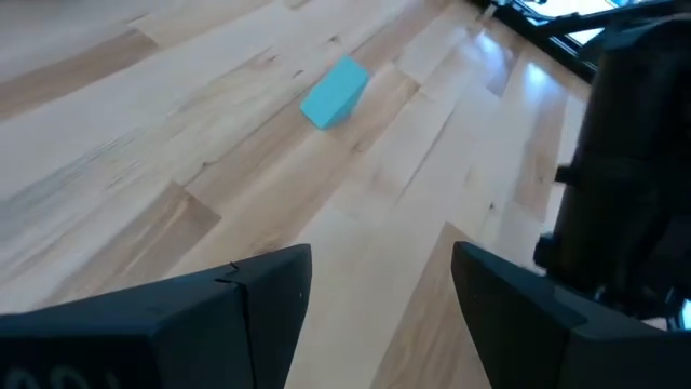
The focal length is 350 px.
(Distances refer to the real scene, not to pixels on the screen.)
dist the point at (299, 318) to the point at (102, 204): 166 mm
camera depth of the point at (423, 307): 241 mm
measured depth of the point at (431, 231): 279 mm
